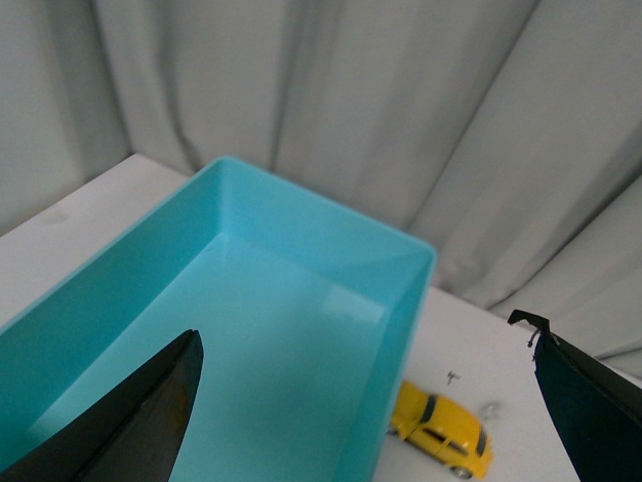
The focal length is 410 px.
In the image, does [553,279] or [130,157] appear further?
[130,157]

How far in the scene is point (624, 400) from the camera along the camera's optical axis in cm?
7.3

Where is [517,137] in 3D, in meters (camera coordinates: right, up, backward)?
(0.157, 0.082, -0.325)

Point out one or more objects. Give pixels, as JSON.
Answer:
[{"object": "teal bin", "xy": [304, 241]}]

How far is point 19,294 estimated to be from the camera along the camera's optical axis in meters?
0.374

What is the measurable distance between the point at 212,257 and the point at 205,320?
0.272 feet

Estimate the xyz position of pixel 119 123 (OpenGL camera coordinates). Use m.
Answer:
(-0.248, 0.144, -0.504)

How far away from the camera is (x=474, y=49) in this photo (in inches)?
12.04

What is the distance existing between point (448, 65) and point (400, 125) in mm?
65

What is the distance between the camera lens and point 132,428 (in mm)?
70

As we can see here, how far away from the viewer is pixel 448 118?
1.141 feet

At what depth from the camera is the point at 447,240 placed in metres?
0.428

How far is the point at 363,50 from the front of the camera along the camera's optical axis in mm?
330

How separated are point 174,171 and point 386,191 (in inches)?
11.50

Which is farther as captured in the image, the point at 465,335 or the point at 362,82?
the point at 465,335

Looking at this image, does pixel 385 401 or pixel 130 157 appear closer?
pixel 385 401

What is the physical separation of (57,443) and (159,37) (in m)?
0.425

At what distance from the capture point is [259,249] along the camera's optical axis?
0.476m
